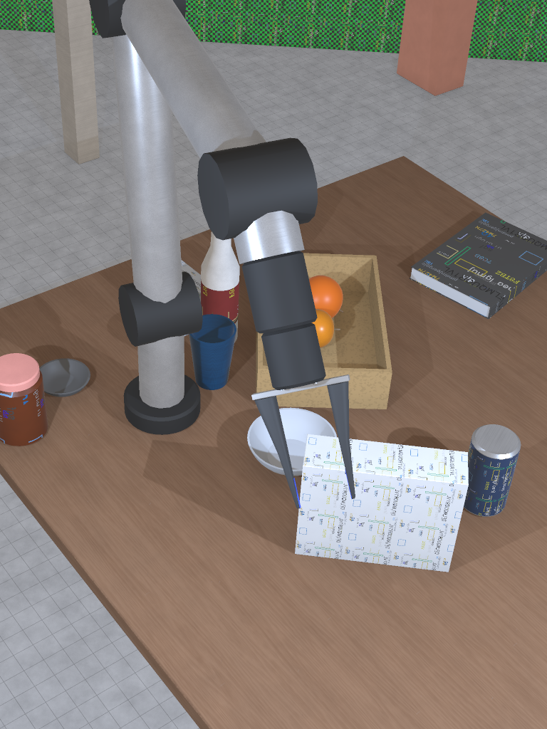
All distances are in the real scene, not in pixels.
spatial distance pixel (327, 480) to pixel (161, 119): 0.49 m
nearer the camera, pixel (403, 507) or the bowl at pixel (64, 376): pixel (403, 507)
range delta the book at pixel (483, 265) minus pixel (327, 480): 0.58 m
